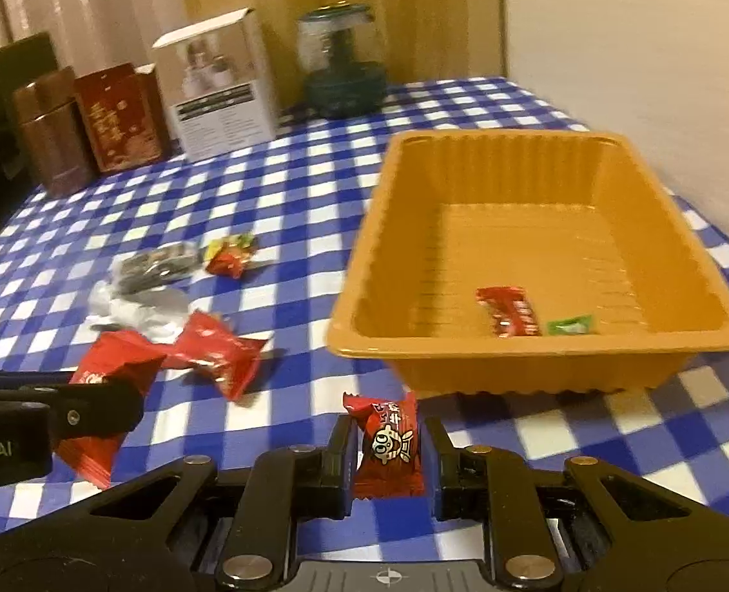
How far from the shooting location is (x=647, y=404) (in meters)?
0.236

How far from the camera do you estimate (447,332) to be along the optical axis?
12.12 inches

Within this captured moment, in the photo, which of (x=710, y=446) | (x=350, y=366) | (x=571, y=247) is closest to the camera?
(x=710, y=446)

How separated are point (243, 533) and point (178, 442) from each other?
0.767 ft

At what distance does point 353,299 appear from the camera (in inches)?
9.74

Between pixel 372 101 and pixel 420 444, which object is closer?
pixel 420 444

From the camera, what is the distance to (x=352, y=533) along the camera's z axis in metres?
0.212

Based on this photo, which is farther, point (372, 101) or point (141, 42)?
point (141, 42)

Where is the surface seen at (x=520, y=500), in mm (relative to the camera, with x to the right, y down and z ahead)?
(26, 34, 73)

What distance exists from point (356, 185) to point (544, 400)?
317 mm

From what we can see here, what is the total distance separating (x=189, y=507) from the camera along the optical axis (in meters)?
0.071

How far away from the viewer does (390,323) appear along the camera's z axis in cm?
28.1

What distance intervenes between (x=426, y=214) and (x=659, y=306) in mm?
207

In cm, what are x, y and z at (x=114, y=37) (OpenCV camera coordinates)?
(-84.3, -87.0, 128.7)

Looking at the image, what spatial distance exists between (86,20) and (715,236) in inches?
68.76

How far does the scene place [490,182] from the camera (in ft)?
1.358

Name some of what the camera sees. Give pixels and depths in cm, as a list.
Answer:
- small red candy [390, 443]: 13.5 cm
- orange tray [518, 343]: 20.7 cm

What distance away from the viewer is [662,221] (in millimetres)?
276
